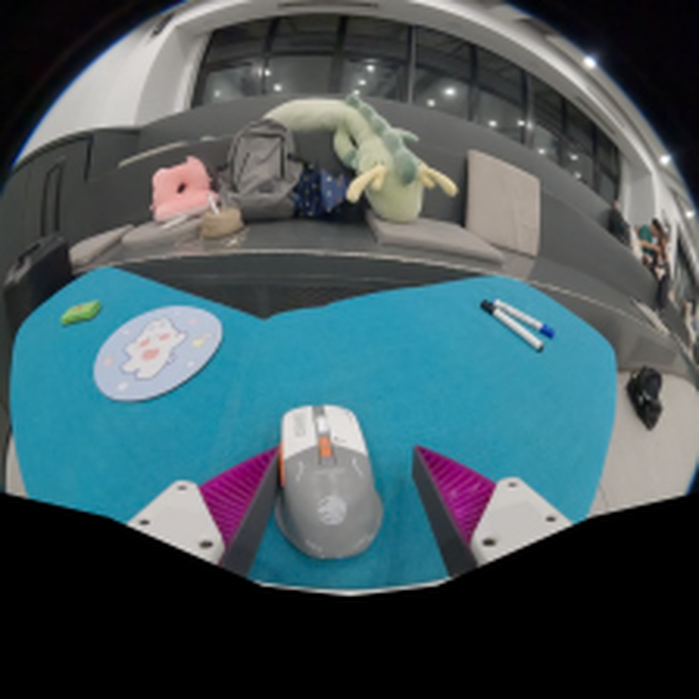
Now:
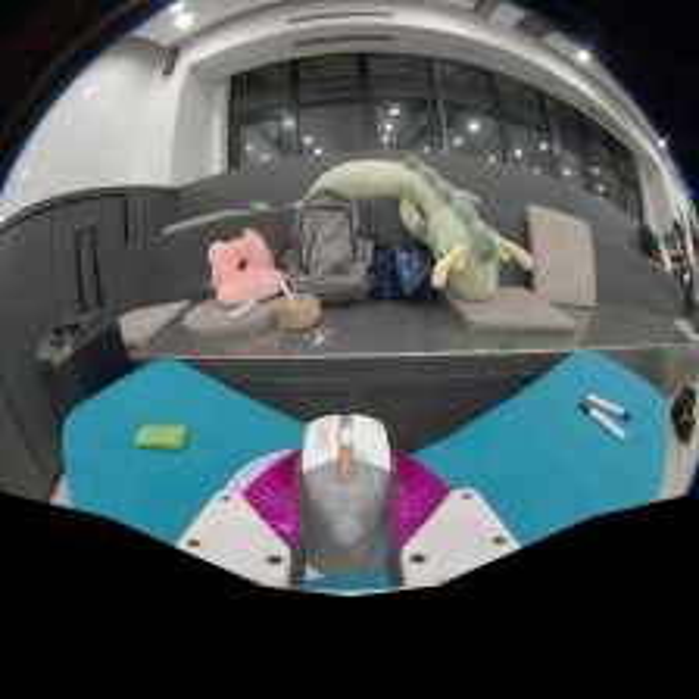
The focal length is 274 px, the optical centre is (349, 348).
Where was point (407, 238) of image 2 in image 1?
[338, 165]
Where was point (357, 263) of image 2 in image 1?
[283, 183]
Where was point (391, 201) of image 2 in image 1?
[327, 132]
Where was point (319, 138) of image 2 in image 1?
[284, 84]
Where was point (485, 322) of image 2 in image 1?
[397, 236]
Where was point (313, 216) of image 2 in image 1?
[249, 142]
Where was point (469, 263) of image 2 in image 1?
[389, 184]
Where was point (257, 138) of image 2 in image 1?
[225, 83]
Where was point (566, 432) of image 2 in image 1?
[457, 321]
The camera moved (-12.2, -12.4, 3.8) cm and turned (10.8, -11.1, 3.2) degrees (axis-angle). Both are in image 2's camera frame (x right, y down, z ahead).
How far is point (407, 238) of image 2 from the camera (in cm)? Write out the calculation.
In image 1: (338, 165)
Lens distortion: too large to triangulate
Depth ≈ 104.5 cm
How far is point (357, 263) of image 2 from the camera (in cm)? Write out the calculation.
In image 1: (283, 183)
Lens distortion: too large to triangulate
Depth ≈ 96.7 cm
